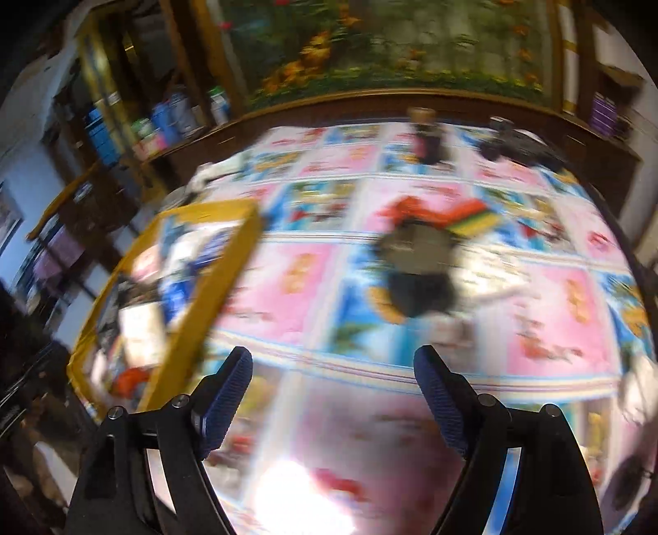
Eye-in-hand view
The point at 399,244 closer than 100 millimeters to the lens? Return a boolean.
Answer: false
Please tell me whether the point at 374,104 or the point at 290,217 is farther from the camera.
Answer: point at 374,104
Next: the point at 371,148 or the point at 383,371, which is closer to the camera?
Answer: point at 383,371
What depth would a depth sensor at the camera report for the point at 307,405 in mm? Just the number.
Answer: 181
